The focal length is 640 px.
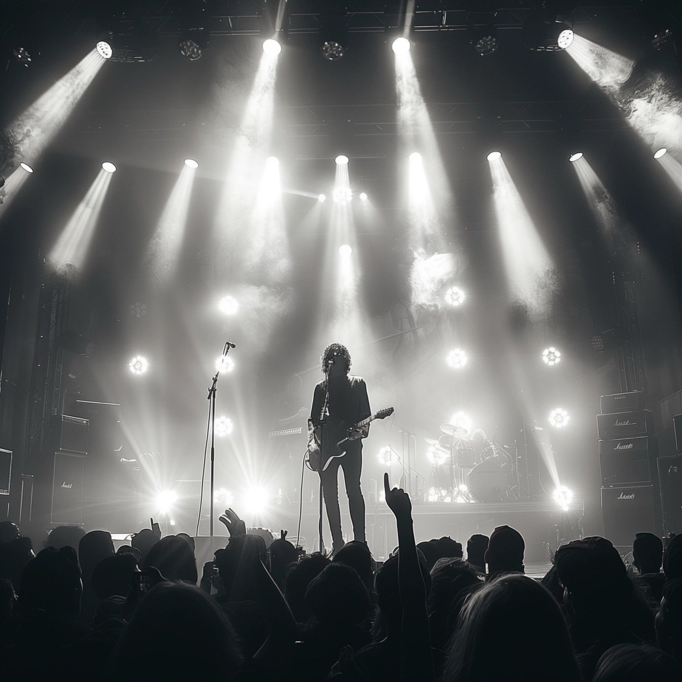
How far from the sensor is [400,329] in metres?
15.7

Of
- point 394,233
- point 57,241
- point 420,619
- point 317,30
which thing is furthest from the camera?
point 394,233

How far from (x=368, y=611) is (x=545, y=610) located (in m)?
1.09

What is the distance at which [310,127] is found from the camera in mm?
10852

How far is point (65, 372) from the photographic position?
41.8 feet

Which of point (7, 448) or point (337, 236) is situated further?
point (337, 236)

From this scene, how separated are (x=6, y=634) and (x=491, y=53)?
8.63 m

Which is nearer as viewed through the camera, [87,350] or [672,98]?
[672,98]

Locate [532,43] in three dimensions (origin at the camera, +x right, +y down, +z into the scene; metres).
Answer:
(2.48, -3.84, 8.30)

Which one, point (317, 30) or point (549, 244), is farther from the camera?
point (549, 244)

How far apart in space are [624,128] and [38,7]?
337 inches

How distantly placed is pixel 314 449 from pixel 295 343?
9598 millimetres

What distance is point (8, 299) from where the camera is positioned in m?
9.67

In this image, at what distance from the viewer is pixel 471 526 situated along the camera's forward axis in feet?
34.9

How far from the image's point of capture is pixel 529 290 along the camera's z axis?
1458 centimetres

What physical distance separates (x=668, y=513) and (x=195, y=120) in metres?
9.09

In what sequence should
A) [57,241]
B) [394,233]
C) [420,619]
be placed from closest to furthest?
[420,619] → [57,241] → [394,233]

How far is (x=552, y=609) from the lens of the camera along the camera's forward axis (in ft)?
3.87

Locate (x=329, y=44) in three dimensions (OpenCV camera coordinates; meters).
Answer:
(-0.16, -3.94, 8.52)

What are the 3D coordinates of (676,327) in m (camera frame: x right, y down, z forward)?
(6.09, -0.24, 11.65)

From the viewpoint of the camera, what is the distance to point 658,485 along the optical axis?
8.91 m

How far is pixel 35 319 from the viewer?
1134cm

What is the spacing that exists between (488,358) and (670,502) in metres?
7.68
